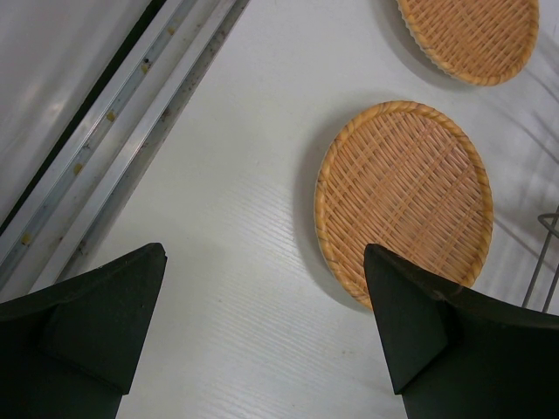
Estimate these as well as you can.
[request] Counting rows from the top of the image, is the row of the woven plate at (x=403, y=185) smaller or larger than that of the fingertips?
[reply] The row number is smaller for the woven plate at (x=403, y=185).
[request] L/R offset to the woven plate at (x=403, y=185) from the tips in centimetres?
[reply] Looks like 10.7 centimeters to the right.
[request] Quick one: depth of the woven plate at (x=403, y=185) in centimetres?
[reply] Somewhere near 28.3 centimeters.
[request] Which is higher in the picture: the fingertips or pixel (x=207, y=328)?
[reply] In the picture, the fingertips appear higher than pixel (x=207, y=328).
